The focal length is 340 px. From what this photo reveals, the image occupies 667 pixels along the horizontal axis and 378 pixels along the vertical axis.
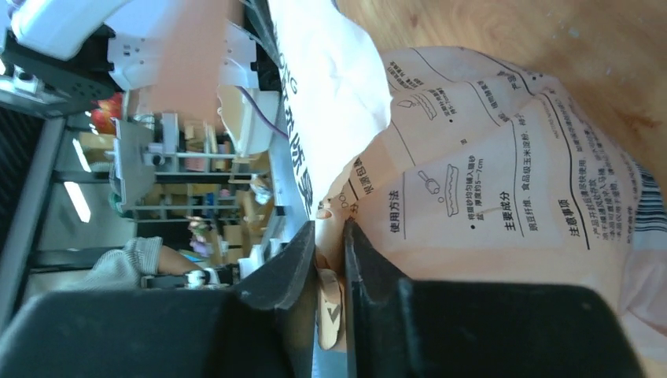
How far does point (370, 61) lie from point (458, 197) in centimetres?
7.0

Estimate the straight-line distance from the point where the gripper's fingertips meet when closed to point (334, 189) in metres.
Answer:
0.032

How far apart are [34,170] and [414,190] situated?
5.287 meters

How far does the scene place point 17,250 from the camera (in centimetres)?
361.1

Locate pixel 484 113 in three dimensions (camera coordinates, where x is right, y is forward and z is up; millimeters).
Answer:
(79, 172, 38)

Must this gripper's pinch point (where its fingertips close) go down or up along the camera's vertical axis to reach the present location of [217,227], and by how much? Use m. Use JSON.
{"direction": "down", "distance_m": 0.477}

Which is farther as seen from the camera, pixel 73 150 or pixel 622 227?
pixel 73 150

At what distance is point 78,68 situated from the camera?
426 mm

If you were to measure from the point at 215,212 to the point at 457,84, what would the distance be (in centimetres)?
447.1

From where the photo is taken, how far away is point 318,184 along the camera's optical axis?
12.7 cm

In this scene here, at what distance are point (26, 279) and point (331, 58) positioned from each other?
16.033 feet

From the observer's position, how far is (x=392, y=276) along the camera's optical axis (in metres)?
0.085

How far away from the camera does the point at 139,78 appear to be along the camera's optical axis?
467mm

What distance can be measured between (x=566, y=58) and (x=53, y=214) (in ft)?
16.839

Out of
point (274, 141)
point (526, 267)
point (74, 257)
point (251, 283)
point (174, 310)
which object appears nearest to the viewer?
point (174, 310)

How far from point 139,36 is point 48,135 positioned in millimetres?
4983

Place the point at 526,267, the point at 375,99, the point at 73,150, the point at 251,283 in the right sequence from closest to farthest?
the point at 251,283 → the point at 375,99 → the point at 526,267 → the point at 73,150

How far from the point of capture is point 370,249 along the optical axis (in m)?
0.106

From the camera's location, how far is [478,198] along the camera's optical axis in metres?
0.148

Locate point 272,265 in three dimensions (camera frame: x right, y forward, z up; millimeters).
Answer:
(-16, 94, -22)

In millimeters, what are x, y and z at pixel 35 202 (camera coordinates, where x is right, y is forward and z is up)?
(-3426, 3888, -182)

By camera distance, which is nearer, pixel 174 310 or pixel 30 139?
pixel 174 310

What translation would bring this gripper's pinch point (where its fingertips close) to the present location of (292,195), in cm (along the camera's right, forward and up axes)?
(-9.1, 71.5, -0.4)

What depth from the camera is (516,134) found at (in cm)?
16.4

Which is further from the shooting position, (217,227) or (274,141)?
(217,227)

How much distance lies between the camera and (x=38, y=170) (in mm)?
4037

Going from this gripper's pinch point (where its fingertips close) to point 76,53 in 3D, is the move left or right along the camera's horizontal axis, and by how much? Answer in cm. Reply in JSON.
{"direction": "left", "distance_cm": 30.5}
